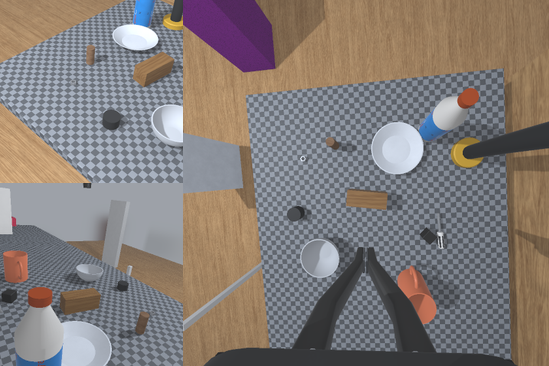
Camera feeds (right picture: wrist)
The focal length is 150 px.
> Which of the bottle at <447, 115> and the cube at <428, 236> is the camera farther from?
the cube
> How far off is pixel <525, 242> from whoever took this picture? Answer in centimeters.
I'd estimate 49.5 centimeters.
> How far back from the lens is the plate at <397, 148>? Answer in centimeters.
That's 47.2 centimeters.
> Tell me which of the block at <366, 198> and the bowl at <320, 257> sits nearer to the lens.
The block sits closer.
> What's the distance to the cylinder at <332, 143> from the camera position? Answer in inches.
It's about 16.9 inches away.
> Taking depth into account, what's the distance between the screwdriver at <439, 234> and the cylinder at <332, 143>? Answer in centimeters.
Just about 42.7 centimeters.
